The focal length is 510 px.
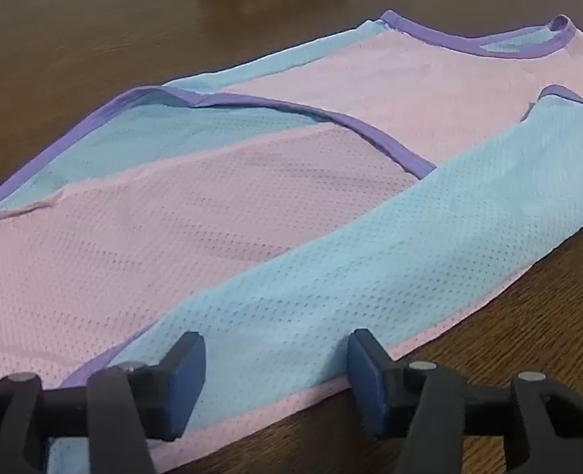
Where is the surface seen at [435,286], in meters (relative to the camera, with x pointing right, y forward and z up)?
(0.054, 0.183, -0.019)

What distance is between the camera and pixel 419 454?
2.77 inches

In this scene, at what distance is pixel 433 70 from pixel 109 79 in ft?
0.74

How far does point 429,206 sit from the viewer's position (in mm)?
208

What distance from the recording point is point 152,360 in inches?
6.19

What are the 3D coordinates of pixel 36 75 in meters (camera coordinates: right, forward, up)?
(-0.198, 0.340, 0.125)

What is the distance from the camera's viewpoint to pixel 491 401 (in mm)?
94

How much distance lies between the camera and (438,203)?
210mm

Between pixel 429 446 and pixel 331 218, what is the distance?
15.3 centimetres

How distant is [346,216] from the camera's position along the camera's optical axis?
221 millimetres

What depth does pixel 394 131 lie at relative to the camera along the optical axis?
27.0 centimetres

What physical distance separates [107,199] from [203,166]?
50 mm

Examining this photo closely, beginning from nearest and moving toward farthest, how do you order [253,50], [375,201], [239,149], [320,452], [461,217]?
[320,452]
[461,217]
[375,201]
[239,149]
[253,50]

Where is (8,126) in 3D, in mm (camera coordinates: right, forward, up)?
(-184, 285, 72)

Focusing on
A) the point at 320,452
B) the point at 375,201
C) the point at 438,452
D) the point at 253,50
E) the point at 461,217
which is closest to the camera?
the point at 438,452

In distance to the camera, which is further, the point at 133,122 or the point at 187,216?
the point at 133,122

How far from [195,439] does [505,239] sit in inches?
5.72

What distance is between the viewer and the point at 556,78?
331 mm

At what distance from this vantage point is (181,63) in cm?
34.0

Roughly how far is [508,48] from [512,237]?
24.0cm

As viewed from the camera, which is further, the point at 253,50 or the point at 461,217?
the point at 253,50

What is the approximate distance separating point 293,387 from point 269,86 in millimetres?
203

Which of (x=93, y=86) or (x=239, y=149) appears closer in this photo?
(x=239, y=149)
